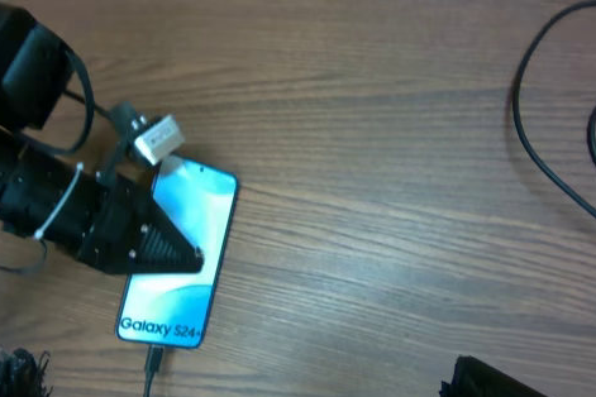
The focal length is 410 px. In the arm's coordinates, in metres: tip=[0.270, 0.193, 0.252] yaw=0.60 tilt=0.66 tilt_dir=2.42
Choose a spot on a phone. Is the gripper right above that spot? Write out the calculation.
Phone: pixel (165, 307)
Spot straight below the gripper: (313, 329)
Offset right in the image ≈ -0.122 m
Offset up in the image ≈ 0.018 m
Image right, in the arm's axes = (cos(yaw), sin(yaw)) = (cos(0.60), sin(0.60)) = (0.825, 0.565)
Image up, in the arm's axes = (-sin(yaw), cos(yaw)) = (-0.565, 0.825)
Move = offset right × image right + offset up × image up = -0.122 × (0.825, 0.565) + 0.018 × (-0.565, 0.825) = (-0.111, -0.054) m
Goal = tip + move = (0.270, 0.193) + (-0.111, -0.054) = (0.159, 0.139) m
Distance to move = √((-0.111)² + (-0.054)²) = 0.123 m
Lined up (within 0.02 m)? 0.123 ≥ 0.02, so no
